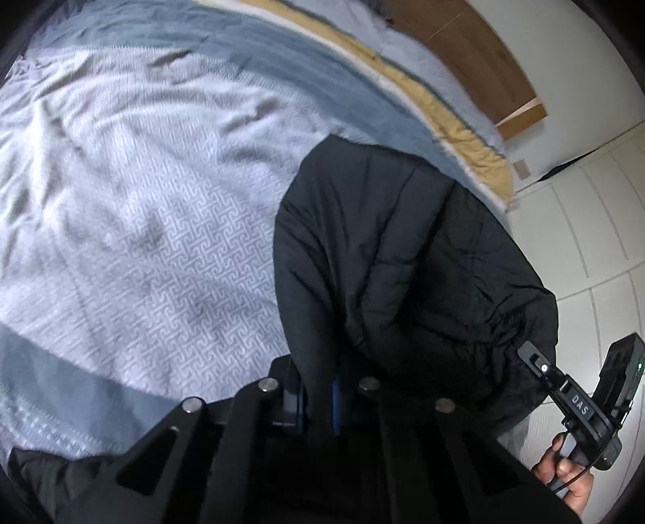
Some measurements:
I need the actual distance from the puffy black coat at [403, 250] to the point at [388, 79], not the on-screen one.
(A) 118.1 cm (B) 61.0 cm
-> (B) 61.0 cm
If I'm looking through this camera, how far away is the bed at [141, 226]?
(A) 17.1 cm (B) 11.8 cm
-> (B) 11.8 cm
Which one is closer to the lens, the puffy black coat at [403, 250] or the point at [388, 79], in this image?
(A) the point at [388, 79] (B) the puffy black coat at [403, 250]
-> (B) the puffy black coat at [403, 250]
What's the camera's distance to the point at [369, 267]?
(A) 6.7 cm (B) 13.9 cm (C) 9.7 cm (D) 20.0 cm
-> (B) 13.9 cm
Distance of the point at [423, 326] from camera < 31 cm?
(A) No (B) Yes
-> (B) Yes
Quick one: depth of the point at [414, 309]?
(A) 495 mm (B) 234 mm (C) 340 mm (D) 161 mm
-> (D) 161 mm
